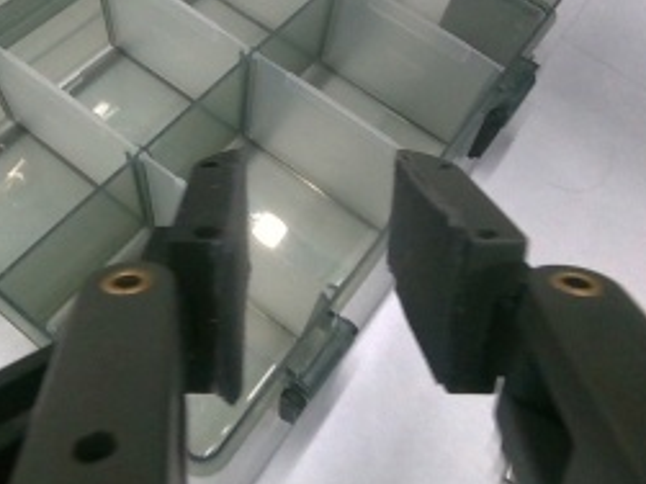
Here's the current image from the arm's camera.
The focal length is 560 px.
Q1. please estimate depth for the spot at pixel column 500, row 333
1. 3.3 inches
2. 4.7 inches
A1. 1

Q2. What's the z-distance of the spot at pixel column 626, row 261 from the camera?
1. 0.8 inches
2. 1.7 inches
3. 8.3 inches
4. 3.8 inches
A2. 3

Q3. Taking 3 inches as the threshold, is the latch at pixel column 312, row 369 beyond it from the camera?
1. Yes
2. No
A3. 1

